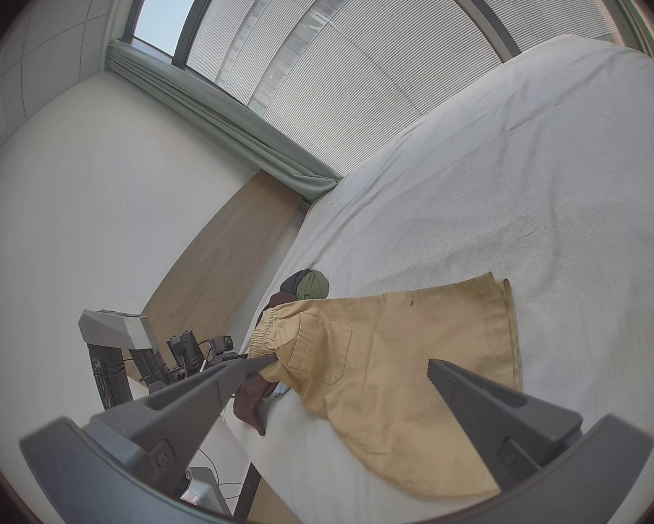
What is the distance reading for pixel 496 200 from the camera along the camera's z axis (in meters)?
0.258

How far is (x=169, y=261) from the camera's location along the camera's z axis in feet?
2.789

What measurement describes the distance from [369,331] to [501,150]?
457 mm

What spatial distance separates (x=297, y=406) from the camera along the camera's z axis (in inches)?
14.14

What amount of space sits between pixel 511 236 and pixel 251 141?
1.419 metres

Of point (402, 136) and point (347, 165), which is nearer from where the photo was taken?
point (402, 136)

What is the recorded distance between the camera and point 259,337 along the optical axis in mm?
312

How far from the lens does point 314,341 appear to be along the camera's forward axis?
30.7 cm

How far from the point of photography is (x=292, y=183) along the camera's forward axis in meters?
1.298

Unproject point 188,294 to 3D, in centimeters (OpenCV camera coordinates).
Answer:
(-67.2, 15.4, 84.0)

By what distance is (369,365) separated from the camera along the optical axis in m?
0.273

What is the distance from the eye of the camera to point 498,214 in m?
0.244

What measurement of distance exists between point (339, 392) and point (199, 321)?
2.759 feet

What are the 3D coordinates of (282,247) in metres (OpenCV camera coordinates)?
(-0.289, -0.095, 1.271)

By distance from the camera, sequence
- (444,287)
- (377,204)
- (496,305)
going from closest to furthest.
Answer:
(496,305), (444,287), (377,204)

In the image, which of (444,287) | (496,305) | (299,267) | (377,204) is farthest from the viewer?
(299,267)

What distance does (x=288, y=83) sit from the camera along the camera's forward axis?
3.187 feet

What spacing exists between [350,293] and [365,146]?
1.110 m

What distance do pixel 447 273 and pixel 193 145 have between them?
164.1cm

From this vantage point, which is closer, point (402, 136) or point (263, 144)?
point (402, 136)

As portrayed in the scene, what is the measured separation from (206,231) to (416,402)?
45.88 inches

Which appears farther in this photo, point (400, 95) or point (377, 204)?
point (400, 95)

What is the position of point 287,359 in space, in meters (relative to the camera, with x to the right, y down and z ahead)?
(-0.061, 0.149, 0.284)
